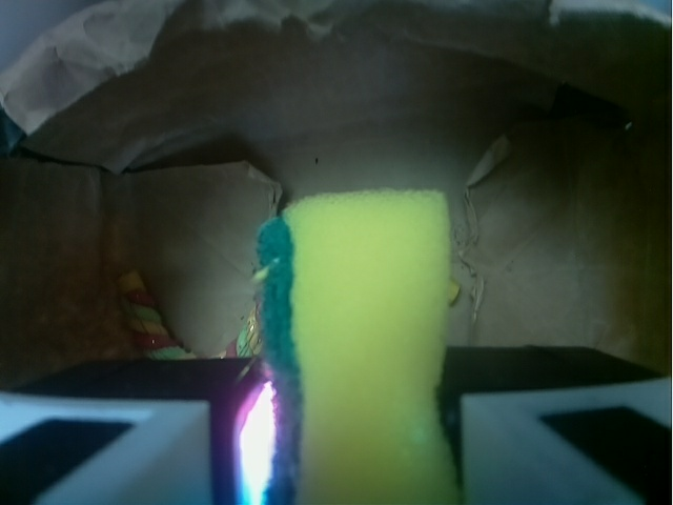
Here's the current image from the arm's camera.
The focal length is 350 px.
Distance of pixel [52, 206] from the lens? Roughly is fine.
18cm
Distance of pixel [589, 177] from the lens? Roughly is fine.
16cm
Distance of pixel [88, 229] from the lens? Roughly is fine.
20cm
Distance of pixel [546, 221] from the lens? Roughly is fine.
17cm
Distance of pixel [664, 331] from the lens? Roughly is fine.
14cm
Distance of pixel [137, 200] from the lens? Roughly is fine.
21cm
